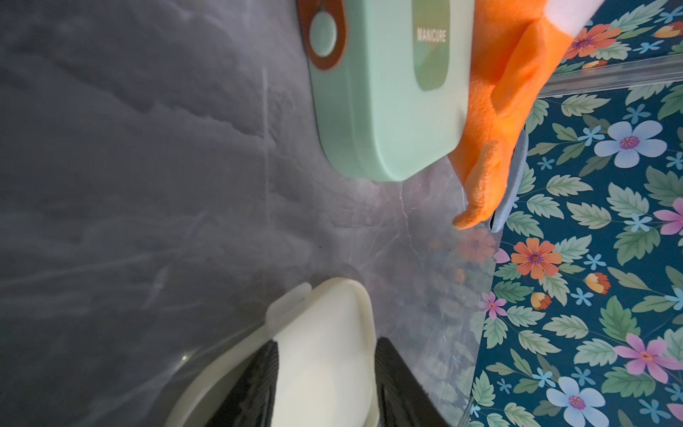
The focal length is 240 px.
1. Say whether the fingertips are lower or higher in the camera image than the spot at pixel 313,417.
higher
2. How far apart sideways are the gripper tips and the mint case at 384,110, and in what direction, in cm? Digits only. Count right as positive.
1.9
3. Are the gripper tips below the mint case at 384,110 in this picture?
yes
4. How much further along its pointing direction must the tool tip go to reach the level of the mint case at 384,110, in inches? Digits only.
1.2
